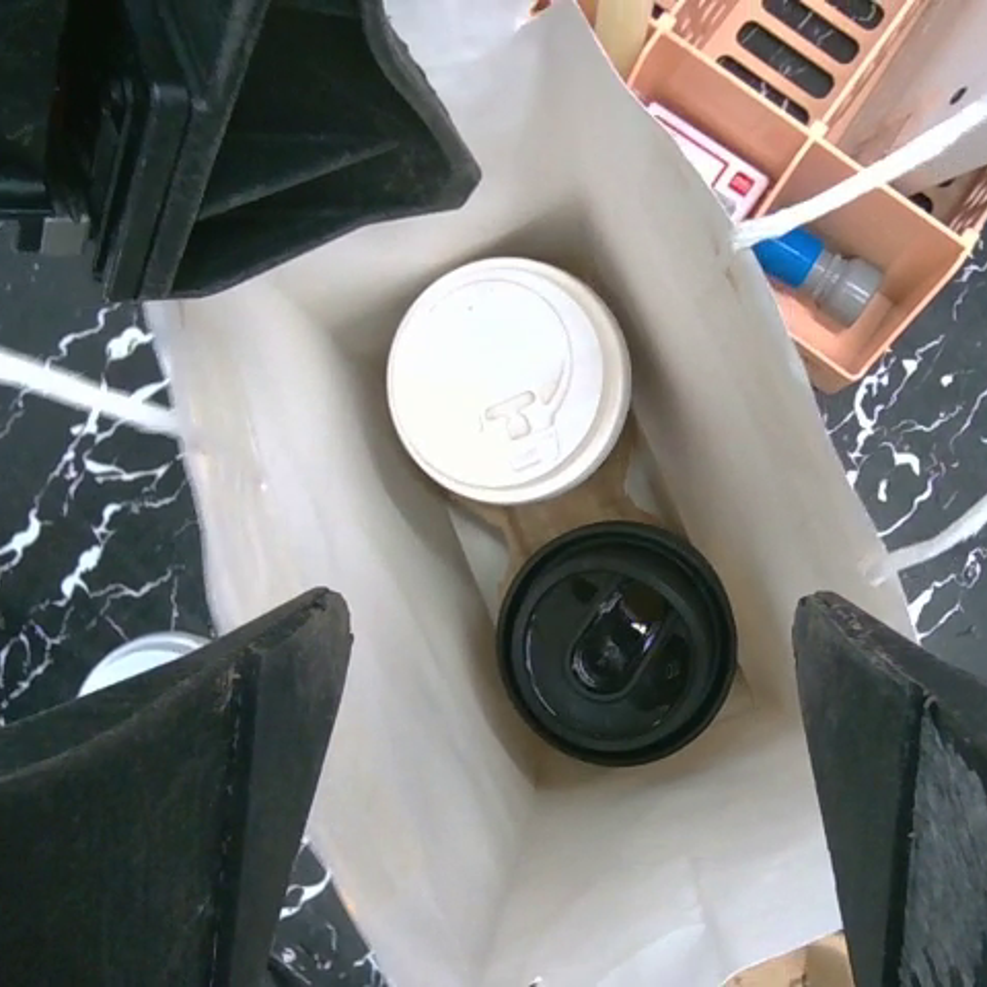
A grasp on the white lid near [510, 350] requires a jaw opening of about 86 millimetres.
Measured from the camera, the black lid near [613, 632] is 313 millimetres away.
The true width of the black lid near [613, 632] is 85 millimetres.
